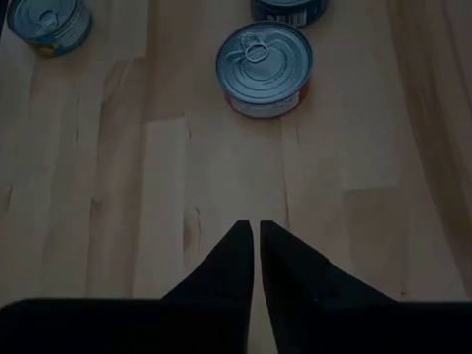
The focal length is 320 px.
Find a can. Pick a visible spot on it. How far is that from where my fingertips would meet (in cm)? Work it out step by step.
Where the fingertips would meet: at (255, 232), depth ≈ 10.9 cm
Can: at (265, 53), depth ≈ 28.5 cm
Forward = object depth - fingertip depth = 28.5 - 10.9 = 17.6 cm
Right of the fingertips ≈ 2.7 cm
Down from the fingertips ≈ -13.0 cm
Straight-line distance = √(forward² + right² + down²) = √(17.6² + 2.7² + (-13.0)²) = 22.0 cm
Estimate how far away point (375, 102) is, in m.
0.287
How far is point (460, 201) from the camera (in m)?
0.251
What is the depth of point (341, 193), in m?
0.269
